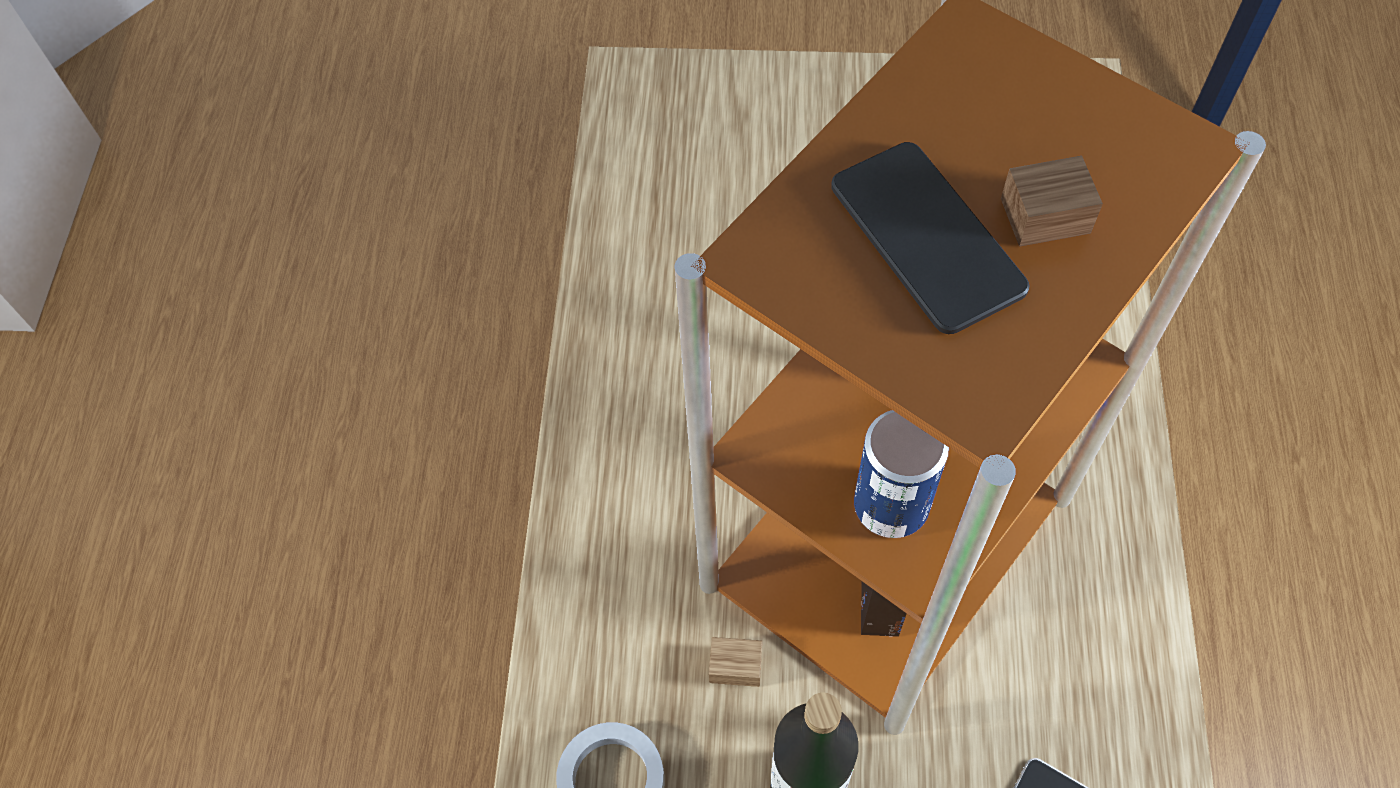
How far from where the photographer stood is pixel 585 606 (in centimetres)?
143.8

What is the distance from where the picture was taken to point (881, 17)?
2892 millimetres

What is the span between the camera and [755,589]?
142.9 centimetres

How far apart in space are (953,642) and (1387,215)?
174.9 cm

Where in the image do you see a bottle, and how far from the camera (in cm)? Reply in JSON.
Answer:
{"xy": [814, 746], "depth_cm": 112.0}

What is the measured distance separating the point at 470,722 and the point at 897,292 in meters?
1.52

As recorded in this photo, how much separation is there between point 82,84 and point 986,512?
2649mm

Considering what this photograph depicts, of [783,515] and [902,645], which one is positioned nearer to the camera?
[783,515]

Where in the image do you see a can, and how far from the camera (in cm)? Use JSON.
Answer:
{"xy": [897, 476], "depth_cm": 102.0}

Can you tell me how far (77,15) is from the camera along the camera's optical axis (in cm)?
285.1

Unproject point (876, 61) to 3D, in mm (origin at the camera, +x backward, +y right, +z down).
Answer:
(-1803, 244, -460)

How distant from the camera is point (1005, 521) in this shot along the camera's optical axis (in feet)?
3.70

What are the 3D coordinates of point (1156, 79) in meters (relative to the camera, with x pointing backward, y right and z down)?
(-2.785, 0.976, -0.672)

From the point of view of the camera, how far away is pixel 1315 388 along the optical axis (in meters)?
2.42

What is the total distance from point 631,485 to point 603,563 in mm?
100

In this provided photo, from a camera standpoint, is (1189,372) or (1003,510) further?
(1189,372)

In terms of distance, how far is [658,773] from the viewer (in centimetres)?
132.5

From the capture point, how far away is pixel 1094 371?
1.20 meters

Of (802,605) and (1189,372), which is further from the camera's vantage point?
(1189,372)
